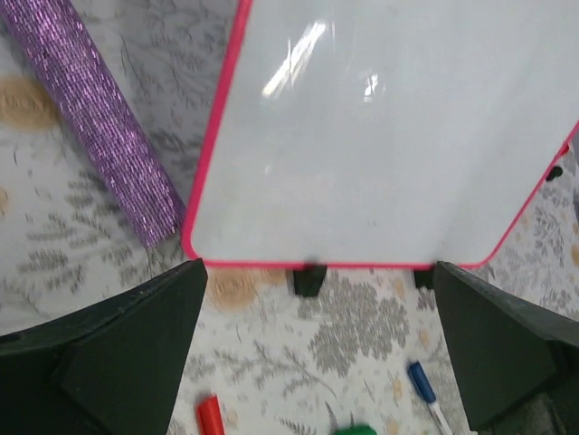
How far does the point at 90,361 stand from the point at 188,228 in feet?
0.58

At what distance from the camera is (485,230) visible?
391mm

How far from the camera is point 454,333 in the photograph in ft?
0.40

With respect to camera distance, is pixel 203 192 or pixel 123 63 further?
pixel 123 63

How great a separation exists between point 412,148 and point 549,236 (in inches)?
17.32

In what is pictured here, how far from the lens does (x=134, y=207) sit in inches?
10.13

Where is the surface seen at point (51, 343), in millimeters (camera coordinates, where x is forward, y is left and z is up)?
(74, 43, -23)

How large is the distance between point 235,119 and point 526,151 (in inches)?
10.96

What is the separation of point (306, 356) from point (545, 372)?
0.27 metres

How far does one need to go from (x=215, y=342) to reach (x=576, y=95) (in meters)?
0.37

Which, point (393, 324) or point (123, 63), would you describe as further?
point (393, 324)

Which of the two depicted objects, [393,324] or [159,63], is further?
[393,324]

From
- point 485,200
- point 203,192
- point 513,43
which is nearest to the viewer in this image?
point 203,192

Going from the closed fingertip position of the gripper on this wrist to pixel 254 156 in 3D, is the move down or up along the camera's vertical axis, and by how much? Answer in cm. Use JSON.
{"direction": "up", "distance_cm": 5.8}

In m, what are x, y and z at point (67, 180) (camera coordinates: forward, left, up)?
(0.267, 0.145, 0.024)

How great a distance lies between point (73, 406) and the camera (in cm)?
7.6

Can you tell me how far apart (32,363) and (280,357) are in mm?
259

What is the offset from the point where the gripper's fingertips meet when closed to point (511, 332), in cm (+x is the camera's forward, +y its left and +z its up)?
(-6.5, -4.0, -0.6)

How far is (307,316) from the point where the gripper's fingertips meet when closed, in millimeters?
191

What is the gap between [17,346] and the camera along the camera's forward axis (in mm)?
71

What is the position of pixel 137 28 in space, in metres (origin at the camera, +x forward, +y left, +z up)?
(0.321, 0.120, 0.151)

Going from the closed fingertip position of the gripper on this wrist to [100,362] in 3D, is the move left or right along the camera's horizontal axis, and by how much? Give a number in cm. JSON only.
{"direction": "left", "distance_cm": 5.0}

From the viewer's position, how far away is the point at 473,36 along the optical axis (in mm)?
254

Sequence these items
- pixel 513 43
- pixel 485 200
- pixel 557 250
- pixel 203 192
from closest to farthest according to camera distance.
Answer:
pixel 203 192 < pixel 513 43 < pixel 485 200 < pixel 557 250

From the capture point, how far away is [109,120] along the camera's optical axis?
0.832 ft

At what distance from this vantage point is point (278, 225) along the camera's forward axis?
280mm

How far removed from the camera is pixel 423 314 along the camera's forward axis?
1.304 feet
